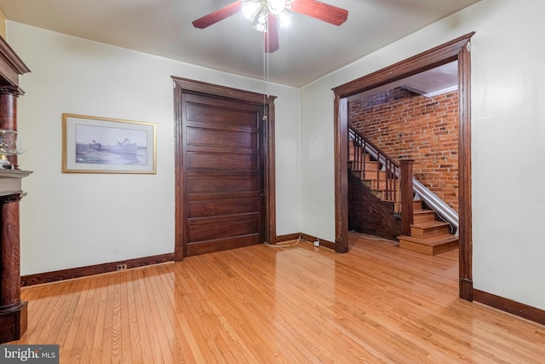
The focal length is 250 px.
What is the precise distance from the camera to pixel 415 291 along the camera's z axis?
2.42 metres

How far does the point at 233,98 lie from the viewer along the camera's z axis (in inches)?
150

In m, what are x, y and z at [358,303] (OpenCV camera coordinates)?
(0.75, 1.06, 2.20)

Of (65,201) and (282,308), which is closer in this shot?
(282,308)

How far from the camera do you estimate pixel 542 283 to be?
1.86 m

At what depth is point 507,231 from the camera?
2.04m

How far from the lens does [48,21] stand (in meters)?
2.45

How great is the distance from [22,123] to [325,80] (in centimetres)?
371

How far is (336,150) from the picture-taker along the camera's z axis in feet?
12.0

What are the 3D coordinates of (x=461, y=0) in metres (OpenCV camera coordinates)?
(1.64, -1.58, 2.17)

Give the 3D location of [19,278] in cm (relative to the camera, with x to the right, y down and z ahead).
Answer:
(-181, 69, 179)

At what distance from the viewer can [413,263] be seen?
319 cm

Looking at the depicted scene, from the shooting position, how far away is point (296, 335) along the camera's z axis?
69.0 inches

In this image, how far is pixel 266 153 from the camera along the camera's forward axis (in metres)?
4.09

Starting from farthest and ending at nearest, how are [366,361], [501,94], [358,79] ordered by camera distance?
1. [358,79]
2. [501,94]
3. [366,361]

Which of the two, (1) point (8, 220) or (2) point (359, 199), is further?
(2) point (359, 199)

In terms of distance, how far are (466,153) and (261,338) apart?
7.62 ft

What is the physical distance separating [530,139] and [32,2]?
14.0 feet

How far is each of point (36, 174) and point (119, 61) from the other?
152cm

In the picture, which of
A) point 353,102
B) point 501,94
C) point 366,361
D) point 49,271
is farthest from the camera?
point 353,102

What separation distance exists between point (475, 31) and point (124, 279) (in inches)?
165

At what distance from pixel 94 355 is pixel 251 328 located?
0.99 m
